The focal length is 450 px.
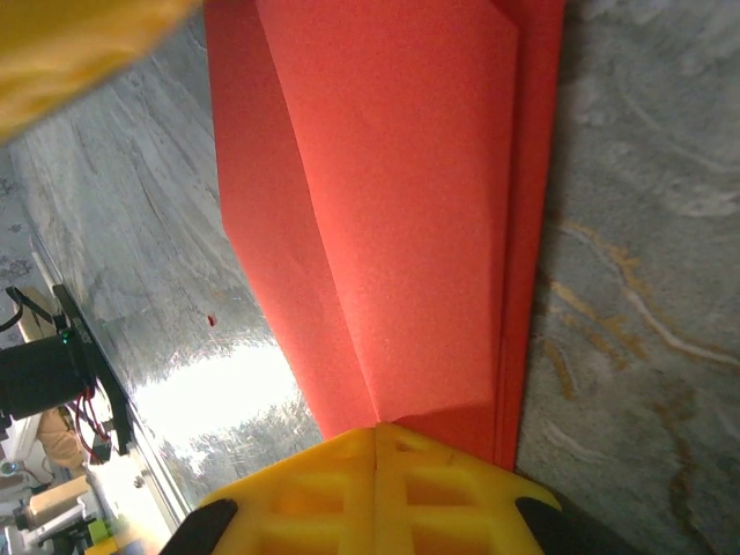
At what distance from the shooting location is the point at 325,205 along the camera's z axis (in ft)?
0.288

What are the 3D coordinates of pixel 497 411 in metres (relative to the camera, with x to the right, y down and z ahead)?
(0.020, 0.021, 0.070)

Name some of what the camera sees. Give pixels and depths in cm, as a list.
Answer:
- paper (393, 174): 7.2 cm

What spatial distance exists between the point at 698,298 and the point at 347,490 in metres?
0.052

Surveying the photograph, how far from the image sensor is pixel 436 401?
79mm

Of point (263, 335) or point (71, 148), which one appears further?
point (71, 148)

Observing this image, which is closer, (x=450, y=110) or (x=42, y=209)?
(x=450, y=110)

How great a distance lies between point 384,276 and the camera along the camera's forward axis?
0.262ft

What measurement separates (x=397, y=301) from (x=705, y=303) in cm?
4.4

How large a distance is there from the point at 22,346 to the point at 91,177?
22.8 centimetres

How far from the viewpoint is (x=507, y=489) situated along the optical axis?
6.5 cm

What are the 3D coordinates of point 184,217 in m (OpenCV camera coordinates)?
(-0.064, -0.021, 0.155)

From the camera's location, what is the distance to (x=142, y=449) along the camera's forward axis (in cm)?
33.4

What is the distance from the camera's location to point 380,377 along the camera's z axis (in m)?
0.088

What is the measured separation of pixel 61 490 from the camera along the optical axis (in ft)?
2.438

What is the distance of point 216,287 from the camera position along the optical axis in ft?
0.482

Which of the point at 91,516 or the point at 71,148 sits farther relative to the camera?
the point at 91,516

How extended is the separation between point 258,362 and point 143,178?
9.6cm
